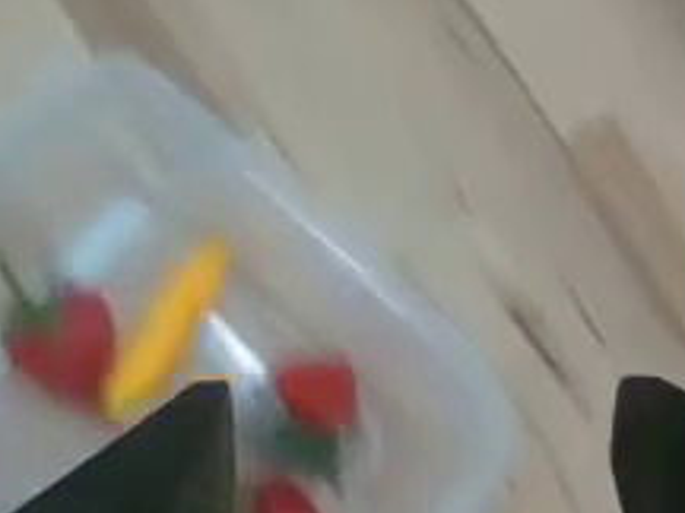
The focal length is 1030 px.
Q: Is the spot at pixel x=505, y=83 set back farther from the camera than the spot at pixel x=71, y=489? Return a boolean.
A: true
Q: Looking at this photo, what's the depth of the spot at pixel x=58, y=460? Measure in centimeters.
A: The camera is 31.4 cm from the spot at pixel x=58, y=460.
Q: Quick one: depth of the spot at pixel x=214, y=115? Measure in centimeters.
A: I'd say 35.0 cm.
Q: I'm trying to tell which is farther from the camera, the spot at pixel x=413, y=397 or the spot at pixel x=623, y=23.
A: It's the spot at pixel x=623, y=23.
